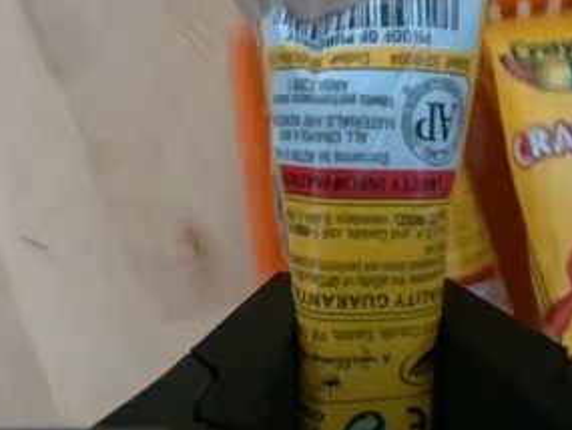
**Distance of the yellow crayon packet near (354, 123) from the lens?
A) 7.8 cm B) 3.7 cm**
A

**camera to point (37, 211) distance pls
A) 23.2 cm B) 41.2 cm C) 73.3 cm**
A

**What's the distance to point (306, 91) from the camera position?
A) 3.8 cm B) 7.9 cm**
B

